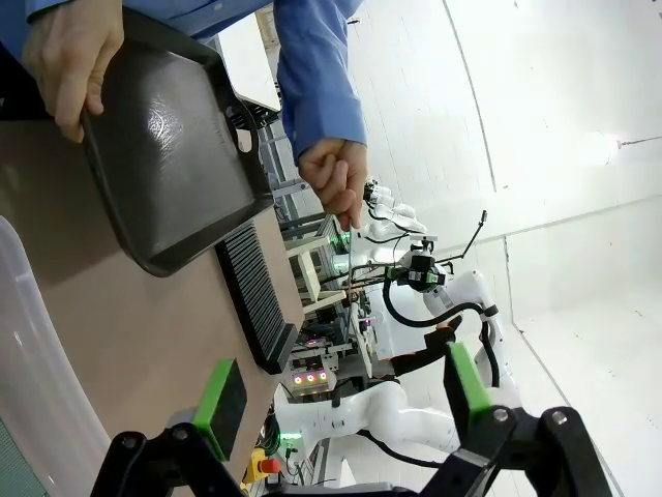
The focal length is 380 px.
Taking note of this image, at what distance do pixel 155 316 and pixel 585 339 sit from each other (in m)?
4.84

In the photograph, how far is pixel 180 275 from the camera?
54.3cm

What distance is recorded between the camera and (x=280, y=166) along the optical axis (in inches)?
155.55

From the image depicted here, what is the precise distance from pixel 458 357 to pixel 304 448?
41.00 inches

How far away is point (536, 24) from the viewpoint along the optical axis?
11.354 ft

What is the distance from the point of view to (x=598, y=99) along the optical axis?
3.60 meters

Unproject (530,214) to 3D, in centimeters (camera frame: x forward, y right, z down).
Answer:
(420.8, 248.3, -48.9)

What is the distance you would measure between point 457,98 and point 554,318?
10.282ft

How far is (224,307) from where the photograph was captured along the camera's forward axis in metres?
0.66

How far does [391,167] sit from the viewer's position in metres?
4.26

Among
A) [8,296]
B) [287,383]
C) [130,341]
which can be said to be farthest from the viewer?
[287,383]

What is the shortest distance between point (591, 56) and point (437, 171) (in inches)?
104.71

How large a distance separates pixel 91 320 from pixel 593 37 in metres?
5.48

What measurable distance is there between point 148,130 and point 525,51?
4.69 meters

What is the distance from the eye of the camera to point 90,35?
0.702 ft

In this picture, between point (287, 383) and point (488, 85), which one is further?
point (488, 85)

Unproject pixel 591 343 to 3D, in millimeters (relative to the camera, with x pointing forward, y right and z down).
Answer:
(3686, 3150, 1076)

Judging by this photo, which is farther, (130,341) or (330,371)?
(330,371)

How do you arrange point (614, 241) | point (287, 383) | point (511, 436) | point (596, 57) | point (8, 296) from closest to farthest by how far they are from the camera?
point (511, 436) → point (8, 296) → point (287, 383) → point (596, 57) → point (614, 241)

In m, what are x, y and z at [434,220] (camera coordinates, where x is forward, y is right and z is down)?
(4.375, 1.251, -0.409)

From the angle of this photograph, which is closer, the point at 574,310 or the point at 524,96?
the point at 524,96

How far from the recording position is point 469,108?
3.93m

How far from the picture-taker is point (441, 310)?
39.44 inches
